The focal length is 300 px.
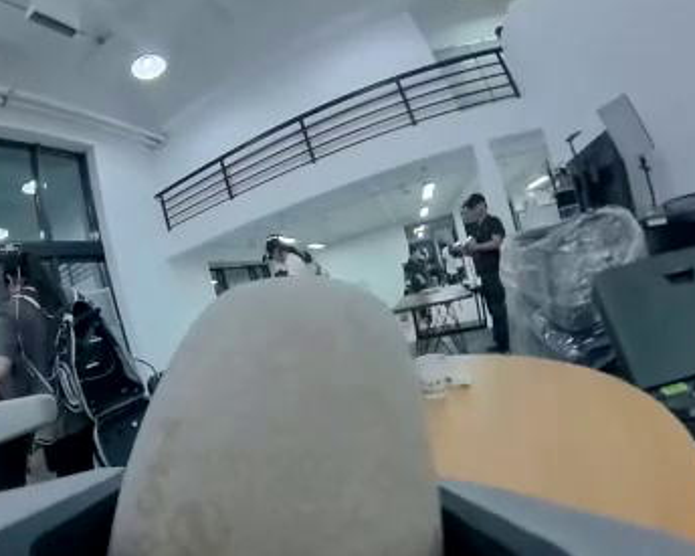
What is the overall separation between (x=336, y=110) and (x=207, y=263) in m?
3.889

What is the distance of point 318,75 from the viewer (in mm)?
4598

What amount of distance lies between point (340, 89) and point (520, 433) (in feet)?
16.917

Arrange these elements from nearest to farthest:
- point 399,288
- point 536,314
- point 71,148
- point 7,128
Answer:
point 536,314, point 7,128, point 71,148, point 399,288

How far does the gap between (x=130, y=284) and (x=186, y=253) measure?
4.448ft

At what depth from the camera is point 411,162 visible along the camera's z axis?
14.054 feet

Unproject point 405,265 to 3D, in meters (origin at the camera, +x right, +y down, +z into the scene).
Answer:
(1.218, -0.261, 6.639)

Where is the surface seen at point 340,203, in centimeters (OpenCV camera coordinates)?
(-9.7, -125.7, 519.2)

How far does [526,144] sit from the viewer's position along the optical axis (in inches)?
166.06

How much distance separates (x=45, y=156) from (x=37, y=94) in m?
1.023

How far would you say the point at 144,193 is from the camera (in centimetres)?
477.0

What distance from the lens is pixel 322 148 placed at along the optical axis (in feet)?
15.017

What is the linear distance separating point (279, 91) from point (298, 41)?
987 mm

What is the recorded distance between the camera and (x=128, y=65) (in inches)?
141.62

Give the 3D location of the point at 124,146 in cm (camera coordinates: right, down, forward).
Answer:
(-390.5, -258.3, 448.9)

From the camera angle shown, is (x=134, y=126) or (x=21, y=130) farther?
(x=134, y=126)

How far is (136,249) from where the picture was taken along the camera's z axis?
4.352 metres

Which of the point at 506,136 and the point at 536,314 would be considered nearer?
the point at 536,314

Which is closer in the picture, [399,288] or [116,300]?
[116,300]

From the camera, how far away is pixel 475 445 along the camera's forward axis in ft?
1.567

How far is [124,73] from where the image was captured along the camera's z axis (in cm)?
367.5

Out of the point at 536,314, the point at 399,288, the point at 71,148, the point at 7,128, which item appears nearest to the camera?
the point at 536,314

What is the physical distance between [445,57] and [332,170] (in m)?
2.736
